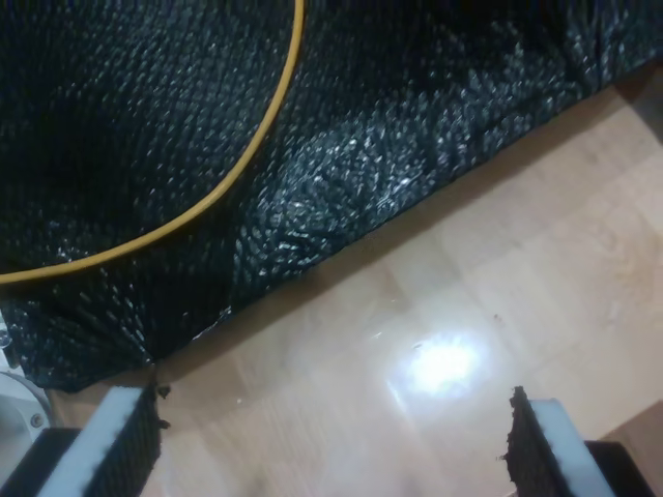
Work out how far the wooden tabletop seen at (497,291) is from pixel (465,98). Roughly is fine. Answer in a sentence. It comes to 12 centimetres.
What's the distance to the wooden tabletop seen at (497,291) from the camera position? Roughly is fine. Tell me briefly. About 38 centimetres from the camera.
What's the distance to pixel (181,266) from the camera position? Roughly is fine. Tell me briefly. Approximately 39 centimetres.
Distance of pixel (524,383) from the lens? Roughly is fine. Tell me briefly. 36 centimetres.
